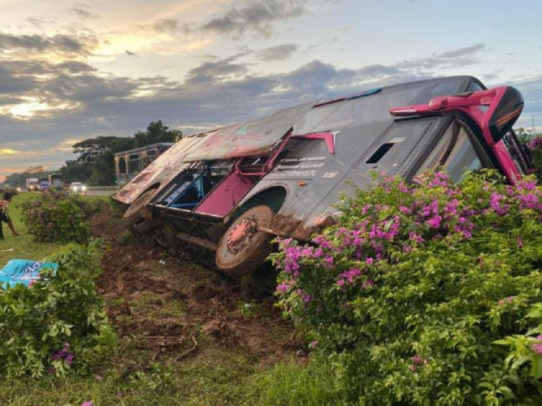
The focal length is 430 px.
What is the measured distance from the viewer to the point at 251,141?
26.5 ft

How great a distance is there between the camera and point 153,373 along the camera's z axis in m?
3.71

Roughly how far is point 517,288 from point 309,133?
518 cm

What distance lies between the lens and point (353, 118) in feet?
22.2

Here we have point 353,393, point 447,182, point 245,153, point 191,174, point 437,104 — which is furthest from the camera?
point 191,174

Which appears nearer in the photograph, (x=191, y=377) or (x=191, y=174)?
(x=191, y=377)

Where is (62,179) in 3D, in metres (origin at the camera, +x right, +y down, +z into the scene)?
(-28.16, -3.12, 57.65)

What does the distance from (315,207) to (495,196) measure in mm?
2202

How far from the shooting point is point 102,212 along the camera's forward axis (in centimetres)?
1863

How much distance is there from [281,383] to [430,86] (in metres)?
4.83

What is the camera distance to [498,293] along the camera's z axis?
89.8 inches

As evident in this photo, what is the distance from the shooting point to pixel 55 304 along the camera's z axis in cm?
379

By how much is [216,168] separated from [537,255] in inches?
300

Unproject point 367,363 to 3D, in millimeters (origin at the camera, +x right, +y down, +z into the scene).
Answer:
(592, 983, 2617)

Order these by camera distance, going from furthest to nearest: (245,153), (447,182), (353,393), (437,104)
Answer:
1. (245,153)
2. (437,104)
3. (447,182)
4. (353,393)

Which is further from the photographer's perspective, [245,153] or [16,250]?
[16,250]

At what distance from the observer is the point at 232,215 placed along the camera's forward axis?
21.1 ft

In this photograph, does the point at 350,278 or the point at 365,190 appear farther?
the point at 365,190

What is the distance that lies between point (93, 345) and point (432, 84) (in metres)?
5.58

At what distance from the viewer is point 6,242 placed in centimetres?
1208

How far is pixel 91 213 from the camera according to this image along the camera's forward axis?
18.5 meters

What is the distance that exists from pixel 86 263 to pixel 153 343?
108 centimetres

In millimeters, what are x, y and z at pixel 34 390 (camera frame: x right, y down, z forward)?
(-1899, 1504, 3433)
